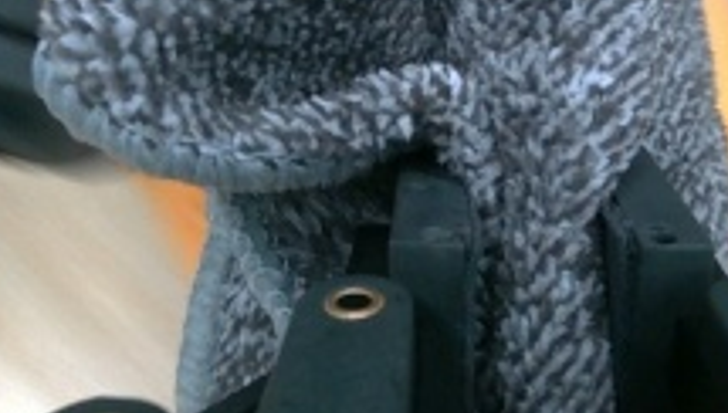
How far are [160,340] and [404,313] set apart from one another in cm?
13.7

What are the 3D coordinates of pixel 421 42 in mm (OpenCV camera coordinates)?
(7, -21, 92)

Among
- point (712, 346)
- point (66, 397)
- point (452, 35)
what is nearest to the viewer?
point (712, 346)

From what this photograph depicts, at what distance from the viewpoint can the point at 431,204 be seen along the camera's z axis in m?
0.081

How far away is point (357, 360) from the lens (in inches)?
2.50

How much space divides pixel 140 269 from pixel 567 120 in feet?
0.475

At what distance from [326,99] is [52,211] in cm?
14.3

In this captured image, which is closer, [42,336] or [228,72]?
[228,72]

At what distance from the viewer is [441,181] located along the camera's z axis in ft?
0.280

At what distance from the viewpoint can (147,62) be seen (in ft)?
0.262

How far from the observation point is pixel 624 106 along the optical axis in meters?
0.082

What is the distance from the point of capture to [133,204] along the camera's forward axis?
0.206 m

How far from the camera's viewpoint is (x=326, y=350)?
0.214ft

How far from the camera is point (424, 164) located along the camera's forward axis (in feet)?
0.291

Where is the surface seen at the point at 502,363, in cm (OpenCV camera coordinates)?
(1.6, 1.7, 8.2)

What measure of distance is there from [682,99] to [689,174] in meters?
0.011

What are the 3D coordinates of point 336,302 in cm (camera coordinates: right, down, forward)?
(-0.2, 0.9, 7.2)

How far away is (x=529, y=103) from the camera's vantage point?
8.3cm

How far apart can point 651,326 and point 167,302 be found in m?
0.146

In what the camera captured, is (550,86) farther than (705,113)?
No

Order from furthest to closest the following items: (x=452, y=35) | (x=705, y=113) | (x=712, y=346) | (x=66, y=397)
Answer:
1. (x=66, y=397)
2. (x=705, y=113)
3. (x=452, y=35)
4. (x=712, y=346)

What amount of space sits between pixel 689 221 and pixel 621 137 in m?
0.013

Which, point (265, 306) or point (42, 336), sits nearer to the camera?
point (265, 306)
